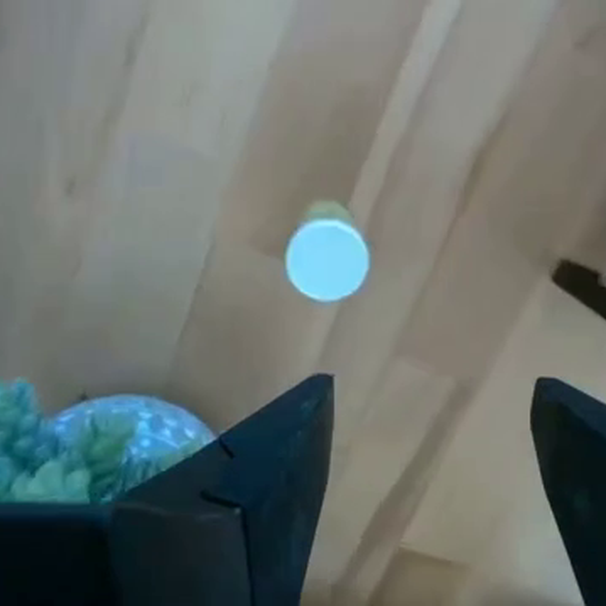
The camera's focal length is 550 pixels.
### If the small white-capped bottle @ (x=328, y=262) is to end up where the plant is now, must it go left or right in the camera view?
Left

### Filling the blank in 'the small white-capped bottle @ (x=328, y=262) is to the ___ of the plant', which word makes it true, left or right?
Right

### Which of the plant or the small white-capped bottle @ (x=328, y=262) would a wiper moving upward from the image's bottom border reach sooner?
The plant

